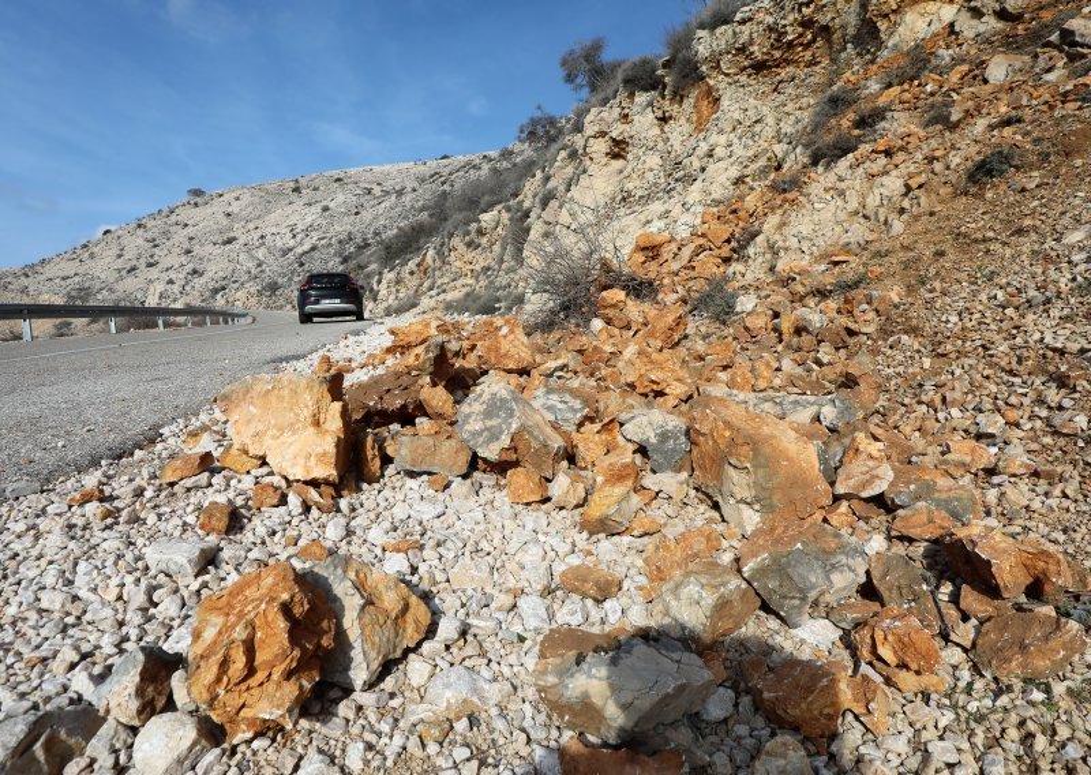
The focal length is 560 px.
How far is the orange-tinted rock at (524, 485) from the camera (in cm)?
359.8
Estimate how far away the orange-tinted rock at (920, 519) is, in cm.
300.6
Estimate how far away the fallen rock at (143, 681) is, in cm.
190.7
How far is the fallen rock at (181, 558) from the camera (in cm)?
255.1
